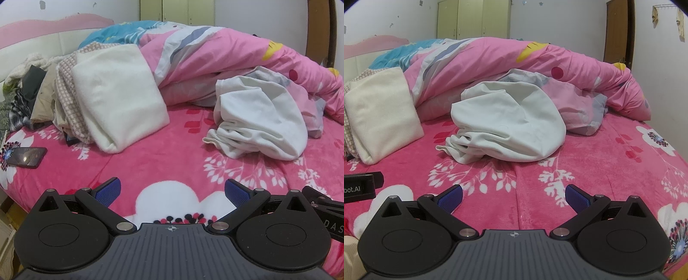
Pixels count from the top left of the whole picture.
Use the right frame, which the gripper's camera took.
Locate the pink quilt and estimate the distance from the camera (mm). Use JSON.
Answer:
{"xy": [494, 62], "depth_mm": 462}

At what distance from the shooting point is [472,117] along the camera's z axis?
35.9 cm

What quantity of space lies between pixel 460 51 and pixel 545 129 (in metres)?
0.383

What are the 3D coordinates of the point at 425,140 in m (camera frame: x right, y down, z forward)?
(-0.263, -0.024, 0.417)

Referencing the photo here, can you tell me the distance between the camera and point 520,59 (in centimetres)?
48.0

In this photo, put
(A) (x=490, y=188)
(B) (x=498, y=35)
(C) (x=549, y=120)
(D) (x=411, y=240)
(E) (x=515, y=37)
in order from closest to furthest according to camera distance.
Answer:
(D) (x=411, y=240) < (A) (x=490, y=188) < (C) (x=549, y=120) < (B) (x=498, y=35) < (E) (x=515, y=37)

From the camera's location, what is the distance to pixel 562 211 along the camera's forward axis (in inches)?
9.49

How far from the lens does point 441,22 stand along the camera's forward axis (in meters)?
1.553

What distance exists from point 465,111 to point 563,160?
10.05 inches

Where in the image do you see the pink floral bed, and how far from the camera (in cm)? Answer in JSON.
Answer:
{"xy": [602, 172], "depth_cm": 32.4}

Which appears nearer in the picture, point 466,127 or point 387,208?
point 387,208

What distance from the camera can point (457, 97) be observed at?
49.9cm

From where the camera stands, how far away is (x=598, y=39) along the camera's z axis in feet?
6.423

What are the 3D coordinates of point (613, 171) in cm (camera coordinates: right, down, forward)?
(23.3, 5.4, 33.0)

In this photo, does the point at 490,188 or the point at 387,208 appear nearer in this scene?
the point at 387,208

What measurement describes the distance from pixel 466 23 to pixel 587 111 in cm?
209.9

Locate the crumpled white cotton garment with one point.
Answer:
[509, 127]

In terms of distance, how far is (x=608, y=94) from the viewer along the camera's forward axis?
25.42 inches

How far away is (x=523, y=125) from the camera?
1.299 ft

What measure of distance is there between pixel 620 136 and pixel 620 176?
0.876ft
